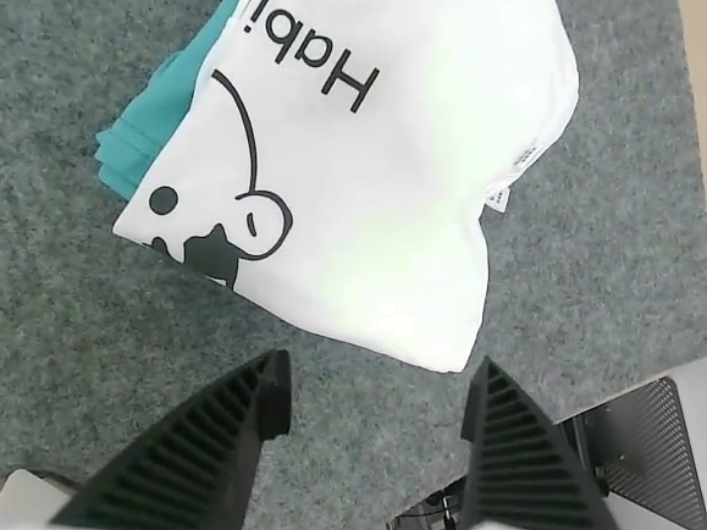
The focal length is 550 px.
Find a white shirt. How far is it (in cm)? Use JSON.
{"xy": [390, 167], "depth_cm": 21.8}
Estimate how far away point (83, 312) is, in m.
0.250
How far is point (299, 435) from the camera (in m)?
0.275
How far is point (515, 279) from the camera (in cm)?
32.5
